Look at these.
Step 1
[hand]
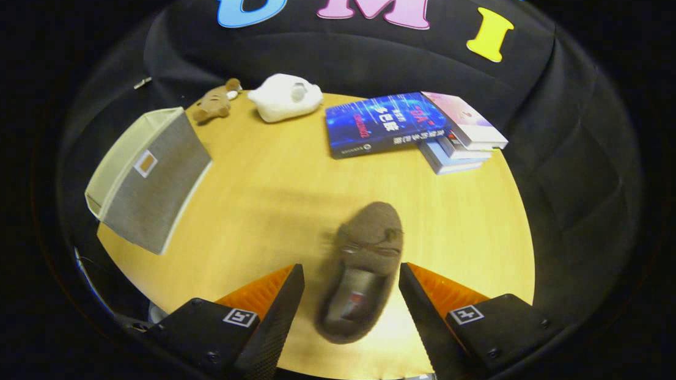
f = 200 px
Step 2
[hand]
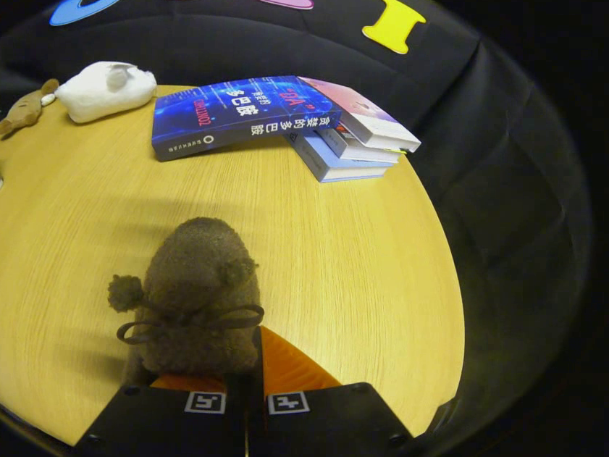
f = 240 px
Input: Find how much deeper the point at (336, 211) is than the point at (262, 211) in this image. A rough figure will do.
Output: 4 cm
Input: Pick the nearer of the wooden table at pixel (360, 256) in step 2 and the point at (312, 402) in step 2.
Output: the point at (312, 402) in step 2
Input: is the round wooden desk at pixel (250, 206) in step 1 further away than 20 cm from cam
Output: yep
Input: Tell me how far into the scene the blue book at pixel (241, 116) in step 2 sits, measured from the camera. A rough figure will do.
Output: 27 cm
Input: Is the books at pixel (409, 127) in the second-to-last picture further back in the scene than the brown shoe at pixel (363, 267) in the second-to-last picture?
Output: yep
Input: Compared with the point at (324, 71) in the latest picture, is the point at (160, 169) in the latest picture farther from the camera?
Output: nope
